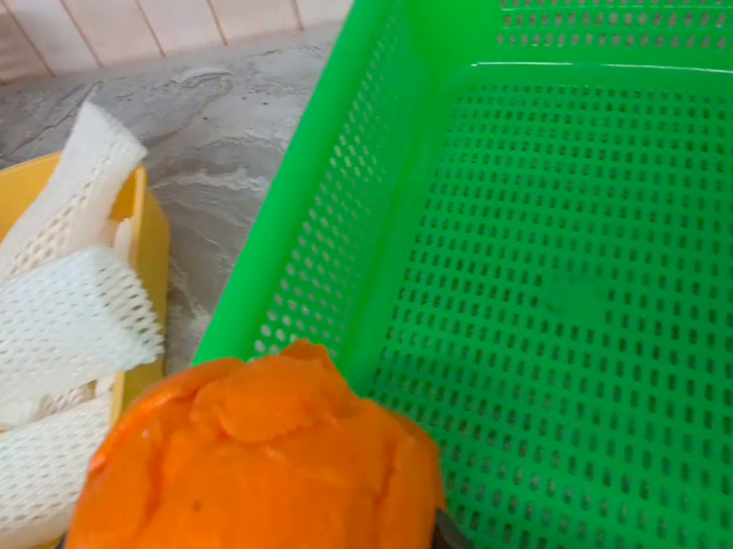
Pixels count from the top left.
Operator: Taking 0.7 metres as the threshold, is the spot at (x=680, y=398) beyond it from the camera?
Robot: no
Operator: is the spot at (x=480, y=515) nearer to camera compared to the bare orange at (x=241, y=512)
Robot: no
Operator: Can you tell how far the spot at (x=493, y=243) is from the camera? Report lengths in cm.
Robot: 32.1
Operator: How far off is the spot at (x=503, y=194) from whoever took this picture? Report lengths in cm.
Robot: 33.6
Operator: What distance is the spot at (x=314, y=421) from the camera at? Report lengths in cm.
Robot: 8.0
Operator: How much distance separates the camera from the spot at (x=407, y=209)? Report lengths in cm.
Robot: 33.5
